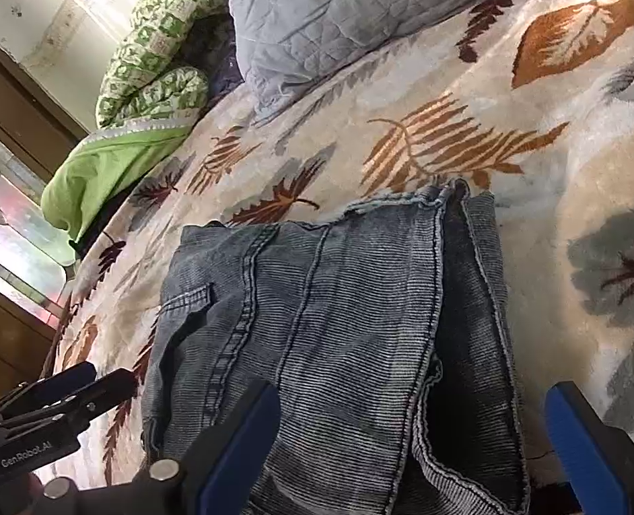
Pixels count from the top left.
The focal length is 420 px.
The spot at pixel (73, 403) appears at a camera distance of 20 cm.
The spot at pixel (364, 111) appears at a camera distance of 40 cm.
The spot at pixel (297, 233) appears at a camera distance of 23 cm.
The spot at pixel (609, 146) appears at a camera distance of 16 cm.
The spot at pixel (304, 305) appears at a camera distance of 20 cm.
